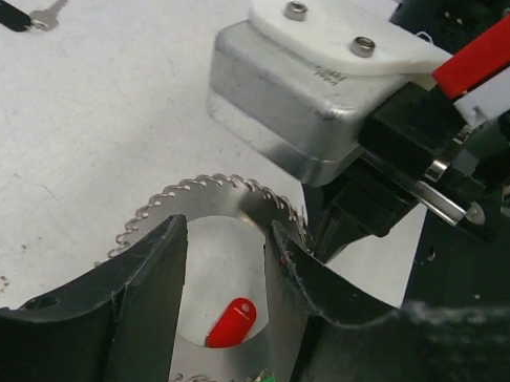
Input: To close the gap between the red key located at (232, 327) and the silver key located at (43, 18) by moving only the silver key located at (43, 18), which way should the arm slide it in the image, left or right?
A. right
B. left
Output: A
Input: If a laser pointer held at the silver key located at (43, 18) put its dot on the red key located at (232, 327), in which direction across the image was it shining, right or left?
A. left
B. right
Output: B
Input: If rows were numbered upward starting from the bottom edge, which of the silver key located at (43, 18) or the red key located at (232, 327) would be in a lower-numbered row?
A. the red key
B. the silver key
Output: A
